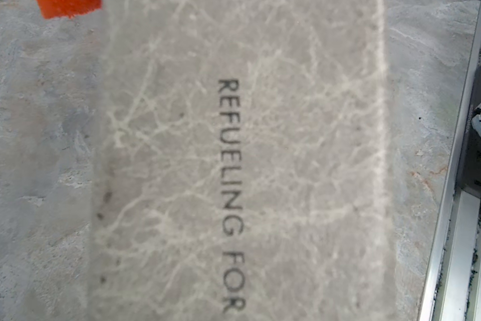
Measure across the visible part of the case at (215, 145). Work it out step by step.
Actual span ≈ 6.0 cm
Endpoints: (97, 145), (387, 145)
Apparent span = 387 − 97 = 290 px
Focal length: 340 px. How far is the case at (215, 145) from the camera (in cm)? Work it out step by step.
Distance from the camera = focal length × actual span ÷ apparent span = 340 × 6.0 ÷ 290 = 7.0 cm
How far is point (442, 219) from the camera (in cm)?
36.6
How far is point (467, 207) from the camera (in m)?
0.375
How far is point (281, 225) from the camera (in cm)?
6.7
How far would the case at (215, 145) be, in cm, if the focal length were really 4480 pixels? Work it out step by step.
Distance from the camera = focal length × actual span ÷ apparent span = 4480 × 6.0 ÷ 290 = 92.7 cm
